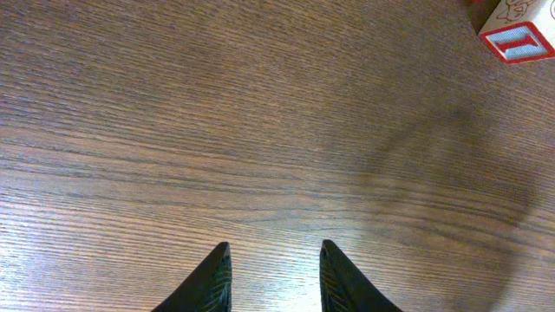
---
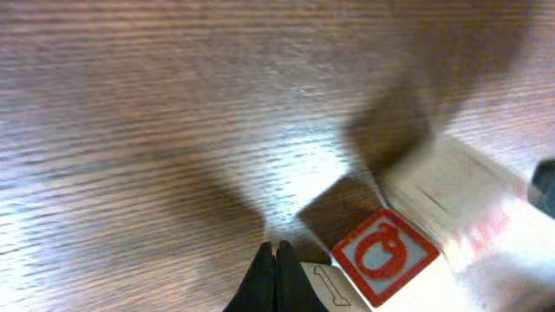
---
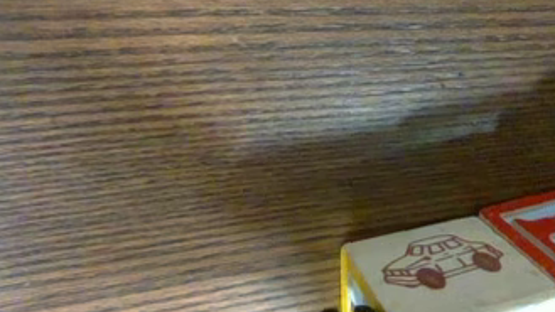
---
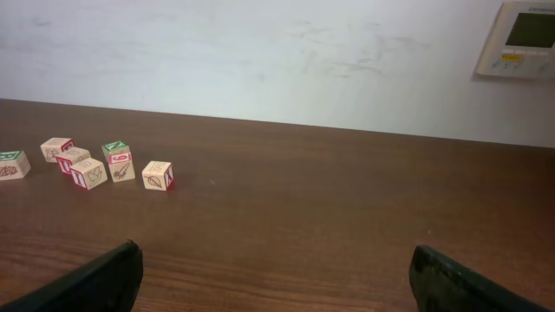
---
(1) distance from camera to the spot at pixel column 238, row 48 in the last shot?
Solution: about 56.9 cm
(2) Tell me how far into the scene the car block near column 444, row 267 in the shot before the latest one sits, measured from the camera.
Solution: about 9.6 cm
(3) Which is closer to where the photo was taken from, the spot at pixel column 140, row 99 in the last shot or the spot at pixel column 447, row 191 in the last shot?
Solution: the spot at pixel column 447, row 191 in the last shot
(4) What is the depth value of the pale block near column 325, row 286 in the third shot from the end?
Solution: about 10.4 cm
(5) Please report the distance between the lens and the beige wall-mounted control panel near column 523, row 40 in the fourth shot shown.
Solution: about 51.2 cm
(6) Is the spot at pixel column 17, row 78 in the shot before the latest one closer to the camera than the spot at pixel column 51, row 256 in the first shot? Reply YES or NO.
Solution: YES
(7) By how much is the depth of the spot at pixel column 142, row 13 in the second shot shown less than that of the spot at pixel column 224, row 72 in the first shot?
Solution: 8.1 cm
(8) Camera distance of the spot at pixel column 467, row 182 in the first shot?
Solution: about 18.8 cm
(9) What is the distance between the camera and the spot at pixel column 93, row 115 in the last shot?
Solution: about 60.9 cm
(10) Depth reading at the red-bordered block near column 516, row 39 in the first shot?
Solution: about 15.6 cm
